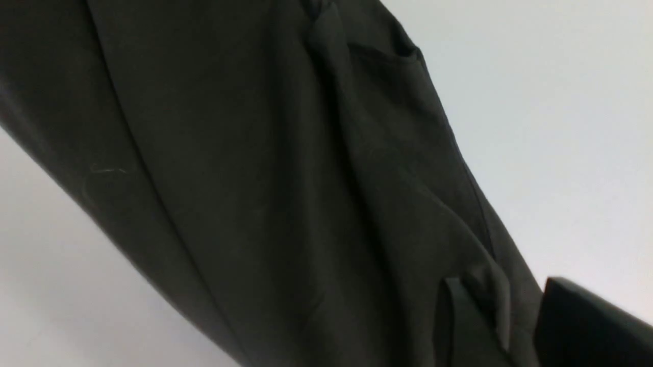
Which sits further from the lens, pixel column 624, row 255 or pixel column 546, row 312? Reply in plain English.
The farther one is pixel column 624, row 255.
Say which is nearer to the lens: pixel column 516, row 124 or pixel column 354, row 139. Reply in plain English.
Pixel column 354, row 139, I think.
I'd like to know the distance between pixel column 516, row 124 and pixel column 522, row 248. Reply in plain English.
Roughly 8.5 cm.
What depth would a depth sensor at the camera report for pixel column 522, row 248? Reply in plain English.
Looks like 30.5 cm.
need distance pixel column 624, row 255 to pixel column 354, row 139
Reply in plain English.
Close to 20.1 cm.
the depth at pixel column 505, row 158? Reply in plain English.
Approximately 31.3 cm.
